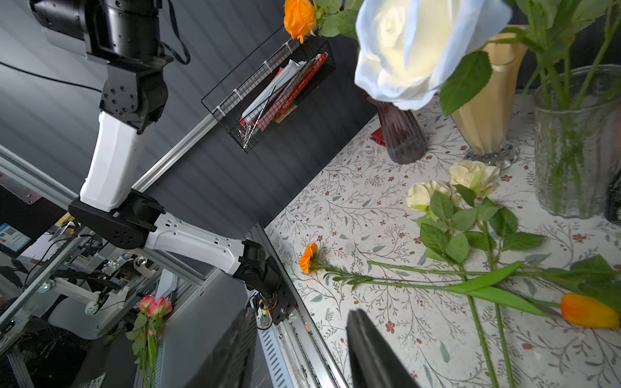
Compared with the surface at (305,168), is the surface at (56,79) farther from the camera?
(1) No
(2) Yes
(1)
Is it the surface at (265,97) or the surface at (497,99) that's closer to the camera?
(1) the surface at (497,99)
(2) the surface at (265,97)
(1)
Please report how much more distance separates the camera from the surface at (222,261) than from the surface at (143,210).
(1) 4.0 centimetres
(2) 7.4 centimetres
(2)
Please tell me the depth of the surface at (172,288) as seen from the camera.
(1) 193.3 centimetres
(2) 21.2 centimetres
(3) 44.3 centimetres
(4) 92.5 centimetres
(4)
